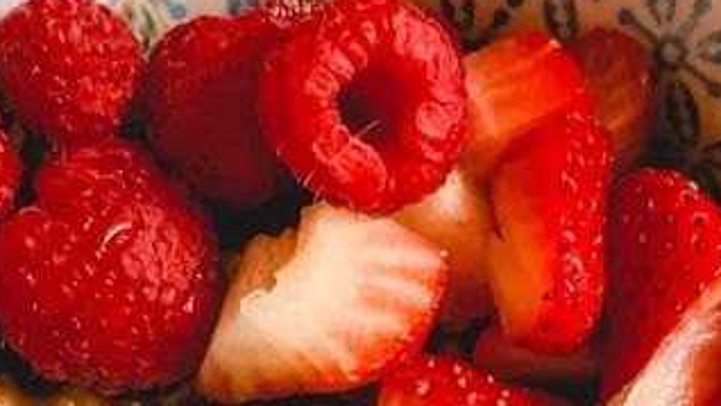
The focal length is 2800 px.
[request] I want to know how far the raspberry located at (x=105, y=273) is from the camera. Report lengths in centimeters.
[reply] About 27.8 cm
